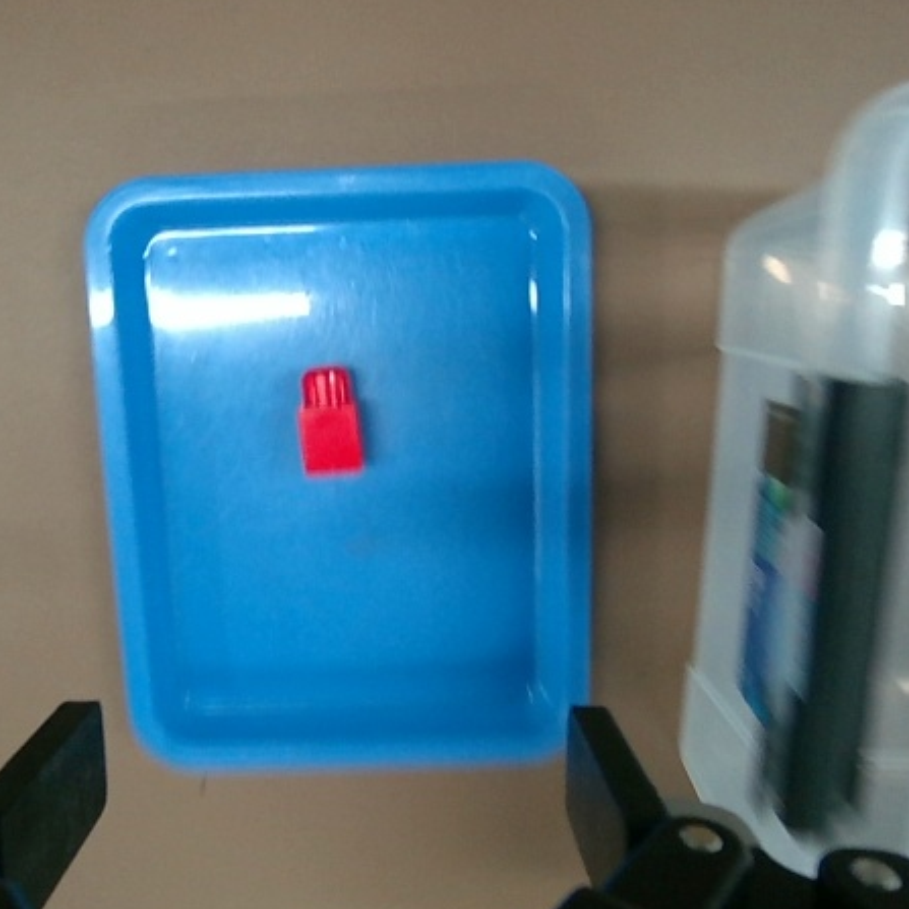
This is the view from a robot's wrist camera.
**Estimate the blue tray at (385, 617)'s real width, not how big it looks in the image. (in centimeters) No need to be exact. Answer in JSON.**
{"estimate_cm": 27}

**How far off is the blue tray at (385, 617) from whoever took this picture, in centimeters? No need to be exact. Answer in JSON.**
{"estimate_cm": 47}

